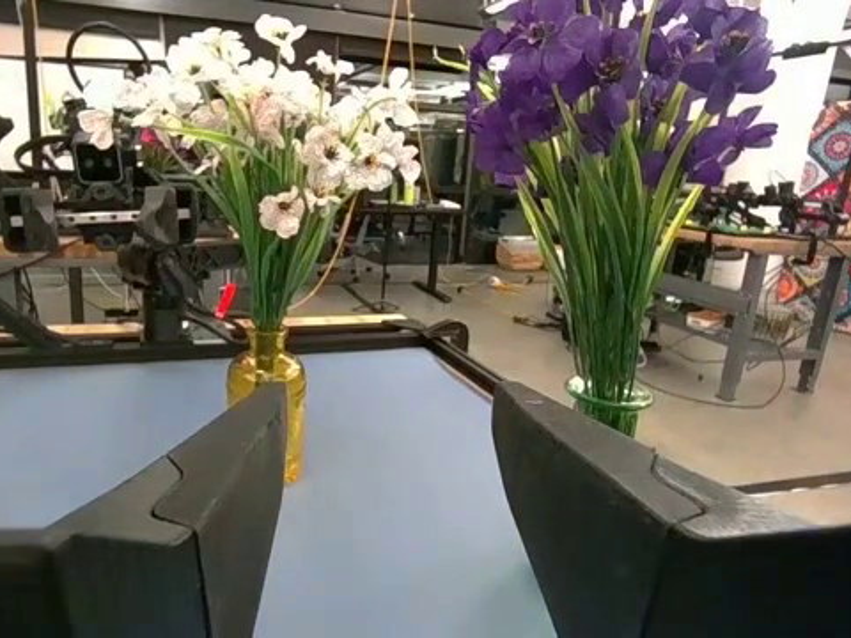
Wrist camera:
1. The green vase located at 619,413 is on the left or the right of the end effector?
right
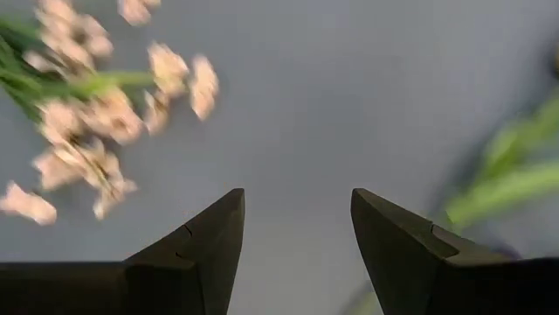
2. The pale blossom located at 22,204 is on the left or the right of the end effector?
left
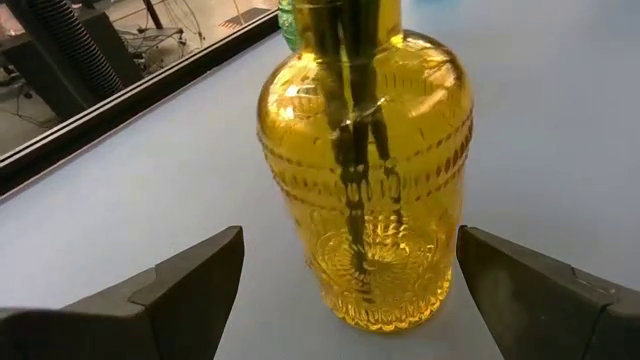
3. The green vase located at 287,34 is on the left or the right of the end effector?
left
